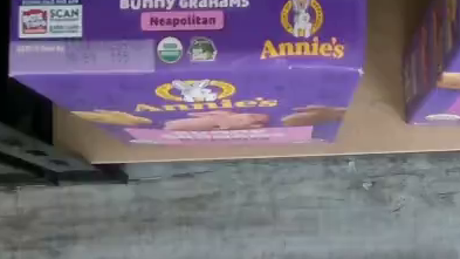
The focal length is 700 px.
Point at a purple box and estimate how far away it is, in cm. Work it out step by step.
Pixel: (163, 50)
Edge pixels: (10, 52), (363, 50)
Span in the image = √((363 - 10)² + (52 - 50)²) = 353 px
Actual span ≈ 13.5 cm
Distance from the camera = focal length · actual span / span in the image = 700 · 13.5 / 353 = 26.8 cm
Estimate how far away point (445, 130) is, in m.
0.455
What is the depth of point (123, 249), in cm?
53.9
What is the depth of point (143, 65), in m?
0.269
